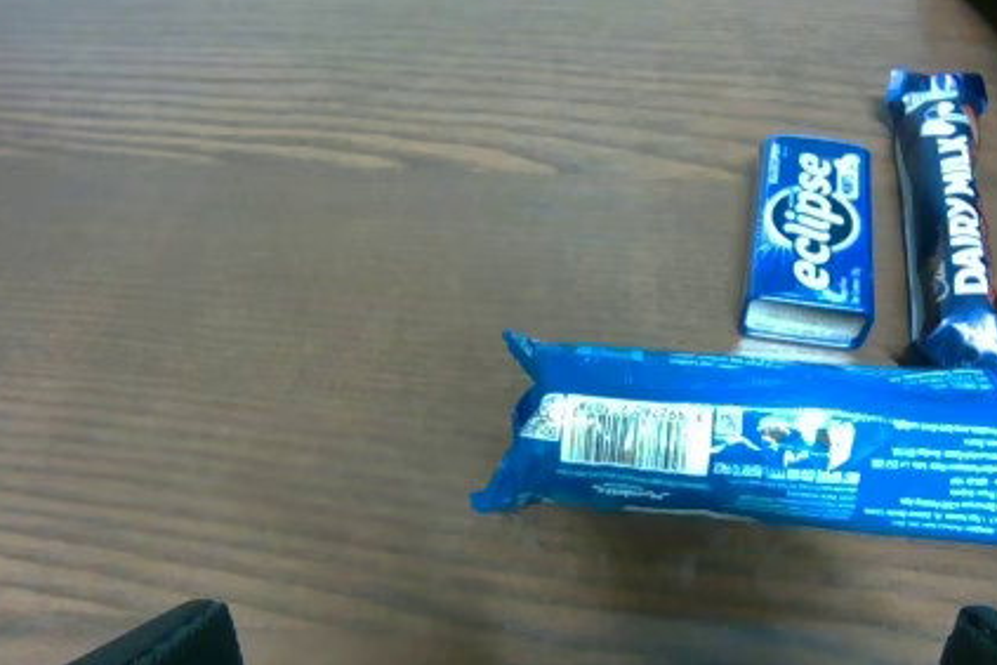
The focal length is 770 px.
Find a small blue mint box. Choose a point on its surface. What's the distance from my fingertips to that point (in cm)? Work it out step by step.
Where the fingertips would meet: at (574, 646), depth ≈ 9.5 cm
Small blue mint box: at (809, 284), depth ≈ 23.5 cm
Forward = object depth − fingertip depth = 23.5 − 9.5 = 14.0 cm
Right of the fingertips ≈ 7.1 cm
Down from the fingertips ≈ -6.2 cm
Distance = √(forward² + right² + down²) = √(14.0² + 7.1² + (-6.2)²) = 16.9 cm
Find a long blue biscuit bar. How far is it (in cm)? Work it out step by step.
Position in the image: (984, 456)
Opposite edges: (840, 527), (854, 369)
Size in pixels = √((854 − 840)² + (527 − 369)²) = 159 px
Actual size ≈ 3.9 cm
Distance = focal length × actual size ÷ size in pixels = 770 × 3.9 ÷ 159 = 18.9 cm
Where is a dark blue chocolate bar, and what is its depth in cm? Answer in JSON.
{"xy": [936, 102], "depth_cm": 27.9}
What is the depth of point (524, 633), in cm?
19.9
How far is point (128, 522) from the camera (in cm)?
21.9
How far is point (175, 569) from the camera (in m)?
0.21
